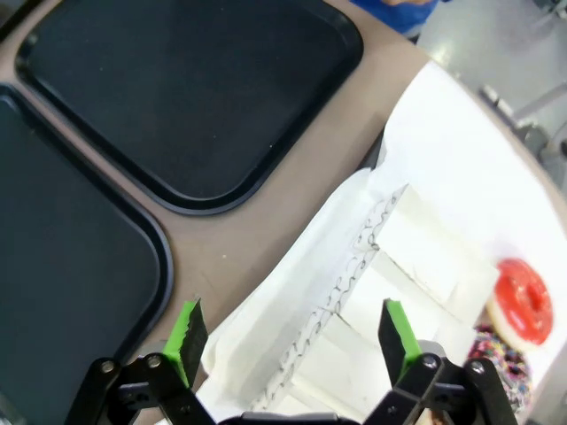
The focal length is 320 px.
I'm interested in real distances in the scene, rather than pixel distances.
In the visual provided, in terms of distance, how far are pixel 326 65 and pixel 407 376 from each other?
275 mm

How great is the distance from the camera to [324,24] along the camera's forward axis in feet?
0.943

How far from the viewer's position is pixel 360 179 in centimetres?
25.3

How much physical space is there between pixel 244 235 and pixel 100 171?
0.488 feet

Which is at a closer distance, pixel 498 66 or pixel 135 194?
pixel 135 194

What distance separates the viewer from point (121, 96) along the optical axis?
278 millimetres

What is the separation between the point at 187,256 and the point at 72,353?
0.499ft

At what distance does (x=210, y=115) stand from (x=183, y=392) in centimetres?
24.2

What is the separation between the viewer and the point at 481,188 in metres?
0.253

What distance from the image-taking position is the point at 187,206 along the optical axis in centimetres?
25.7

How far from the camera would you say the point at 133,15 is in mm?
295

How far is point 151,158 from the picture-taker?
0.875 ft

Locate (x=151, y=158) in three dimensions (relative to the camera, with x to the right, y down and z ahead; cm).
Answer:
(-11.3, -5.7, 26.7)

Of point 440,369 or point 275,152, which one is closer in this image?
point 440,369

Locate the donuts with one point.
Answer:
(520, 300)

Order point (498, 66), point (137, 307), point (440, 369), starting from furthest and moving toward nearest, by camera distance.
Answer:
point (498, 66) > point (137, 307) > point (440, 369)

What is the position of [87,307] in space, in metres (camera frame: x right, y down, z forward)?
(-0.171, 0.076, 0.247)

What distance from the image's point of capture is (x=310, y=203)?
0.256 metres
